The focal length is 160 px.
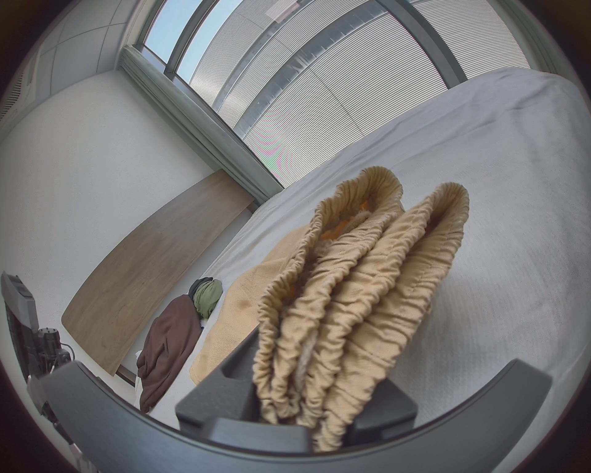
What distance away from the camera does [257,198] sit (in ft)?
4.228

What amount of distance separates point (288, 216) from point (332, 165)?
35.1cm

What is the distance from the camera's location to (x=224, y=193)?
3.780ft

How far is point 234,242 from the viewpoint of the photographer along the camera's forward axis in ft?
2.771

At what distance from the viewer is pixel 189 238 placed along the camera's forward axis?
879mm

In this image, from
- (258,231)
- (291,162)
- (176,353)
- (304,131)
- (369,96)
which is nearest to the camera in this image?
(176,353)

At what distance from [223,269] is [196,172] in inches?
39.30

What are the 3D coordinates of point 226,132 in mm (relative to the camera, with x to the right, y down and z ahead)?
(-521, -788, 1031)

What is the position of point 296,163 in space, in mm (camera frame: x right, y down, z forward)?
(12, -530, 1111)

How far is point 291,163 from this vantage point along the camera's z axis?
1122mm

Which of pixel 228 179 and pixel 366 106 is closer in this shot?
pixel 366 106

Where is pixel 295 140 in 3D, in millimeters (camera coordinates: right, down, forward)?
(3, -660, 1004)

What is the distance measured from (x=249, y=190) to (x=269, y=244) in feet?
3.287

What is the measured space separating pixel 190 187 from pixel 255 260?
0.956m

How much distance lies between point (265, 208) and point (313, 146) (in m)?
0.534

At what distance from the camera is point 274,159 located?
1.142 m

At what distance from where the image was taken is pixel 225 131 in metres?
1.008

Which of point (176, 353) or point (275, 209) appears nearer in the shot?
point (176, 353)

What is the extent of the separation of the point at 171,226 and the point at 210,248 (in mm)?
283

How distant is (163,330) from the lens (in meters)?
0.320

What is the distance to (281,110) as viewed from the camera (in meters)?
0.895

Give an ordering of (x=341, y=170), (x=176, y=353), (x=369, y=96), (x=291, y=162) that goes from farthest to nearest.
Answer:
(x=291, y=162) → (x=369, y=96) → (x=341, y=170) → (x=176, y=353)
